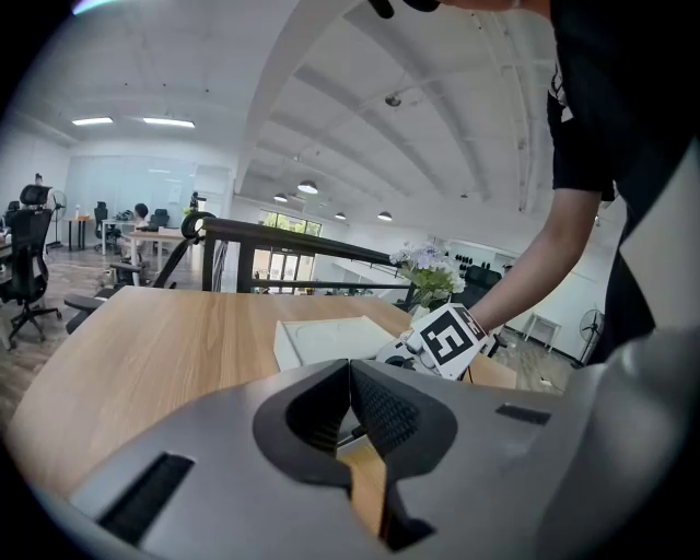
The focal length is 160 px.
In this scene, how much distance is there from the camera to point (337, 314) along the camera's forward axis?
62.5cm

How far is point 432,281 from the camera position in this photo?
51.5 centimetres

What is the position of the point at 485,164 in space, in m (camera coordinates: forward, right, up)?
(2.553, 2.915, 2.492)

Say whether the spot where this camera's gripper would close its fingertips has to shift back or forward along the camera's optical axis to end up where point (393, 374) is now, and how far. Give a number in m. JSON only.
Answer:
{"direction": "back", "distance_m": 0.027}

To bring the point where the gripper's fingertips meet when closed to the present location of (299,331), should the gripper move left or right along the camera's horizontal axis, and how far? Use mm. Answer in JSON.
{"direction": "left", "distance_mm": 113}

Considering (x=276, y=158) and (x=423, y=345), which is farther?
(x=276, y=158)

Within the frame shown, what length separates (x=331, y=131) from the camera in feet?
9.70

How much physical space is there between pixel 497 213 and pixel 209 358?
246.97 inches

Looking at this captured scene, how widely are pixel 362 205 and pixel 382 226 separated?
119.3cm

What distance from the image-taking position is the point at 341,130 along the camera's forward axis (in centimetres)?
289.4

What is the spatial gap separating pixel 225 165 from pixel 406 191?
561.6 centimetres

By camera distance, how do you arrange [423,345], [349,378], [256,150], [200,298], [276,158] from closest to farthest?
[349,378] → [423,345] → [200,298] → [256,150] → [276,158]

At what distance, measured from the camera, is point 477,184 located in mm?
3212

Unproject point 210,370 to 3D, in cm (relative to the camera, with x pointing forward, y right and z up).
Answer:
(22.9, -25.9, -16.9)

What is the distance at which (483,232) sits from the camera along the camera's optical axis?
4202 millimetres

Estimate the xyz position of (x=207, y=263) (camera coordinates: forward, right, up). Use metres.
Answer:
(0.510, -0.540, 0.062)

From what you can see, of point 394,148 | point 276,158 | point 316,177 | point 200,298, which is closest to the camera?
point 200,298

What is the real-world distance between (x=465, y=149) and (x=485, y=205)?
2555 mm

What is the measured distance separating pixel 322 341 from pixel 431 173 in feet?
16.69

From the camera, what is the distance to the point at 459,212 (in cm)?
460.1

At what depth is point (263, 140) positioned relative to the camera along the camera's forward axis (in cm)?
321.9

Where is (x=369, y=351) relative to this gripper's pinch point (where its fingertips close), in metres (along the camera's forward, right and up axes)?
(0.211, 0.030, -0.095)

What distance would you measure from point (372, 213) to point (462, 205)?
3246 mm

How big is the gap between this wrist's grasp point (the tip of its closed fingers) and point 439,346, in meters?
0.13

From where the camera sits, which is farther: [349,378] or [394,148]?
[394,148]

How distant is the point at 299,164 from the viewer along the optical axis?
4419mm

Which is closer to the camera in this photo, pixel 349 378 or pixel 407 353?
pixel 349 378
